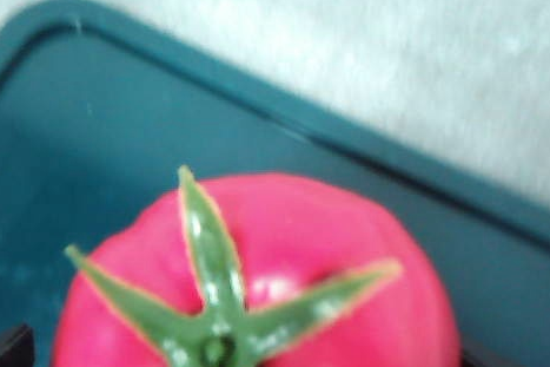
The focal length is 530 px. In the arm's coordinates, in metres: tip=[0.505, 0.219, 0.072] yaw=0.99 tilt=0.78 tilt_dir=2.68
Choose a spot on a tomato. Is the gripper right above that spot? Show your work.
Tomato: pixel (313, 286)
Going straight down, the gripper lands at: (232, 340)
Error right in the picture ≈ 0.017 m
Error up in the picture ≈ 0.002 m
Picture right, in the arm's axes = (cos(yaw), sin(yaw)) = (cos(0.99), sin(0.99)) = (0.549, 0.836)
Picture up, in the arm's axes = (-sin(yaw), cos(yaw)) = (-0.836, 0.549)
Move = error right × picture right + error up × picture up = 0.017 × (0.549, 0.836) + 0.002 × (-0.836, 0.549) = (0.008, 0.015) m
Goal = tip + move = (0.505, 0.219) + (0.008, 0.015) = (0.513, 0.234) m
Length of the move = √(0.008² + 0.015²) = 0.017 m
Lined up (within 0.02 m)? 0.017 < 0.02, so yes
